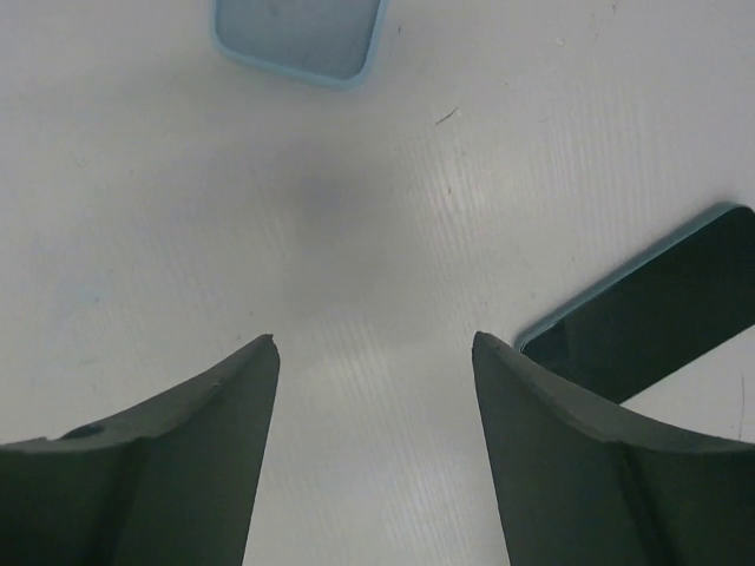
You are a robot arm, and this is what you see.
<question>Please find the distance between the phone case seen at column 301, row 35 and the gripper's fingertips. Roughly is fine. Write numbers in words.</question>
<answer>one hundred fifty-nine millimetres</answer>
